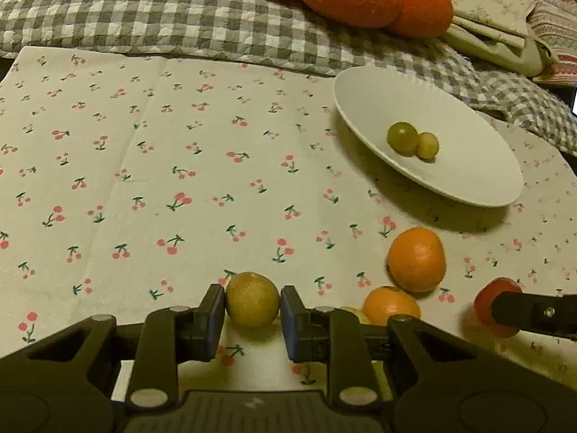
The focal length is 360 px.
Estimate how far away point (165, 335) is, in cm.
8.8
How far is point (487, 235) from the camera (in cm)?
26.8
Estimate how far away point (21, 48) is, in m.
0.341
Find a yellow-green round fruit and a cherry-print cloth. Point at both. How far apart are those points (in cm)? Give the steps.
Yellow-green round fruit: pixel (251, 294), depth ≈ 15.1 cm
Cherry-print cloth: pixel (115, 184), depth ≈ 23.8 cm
Difference in the image plane ≈ 11.0 cm
Depth difference = 23.8 - 15.1 = 8.7 cm
Total distance = √(difference in the image plane² + depth difference²) = √(11.0² + 8.7²) = 14.0 cm
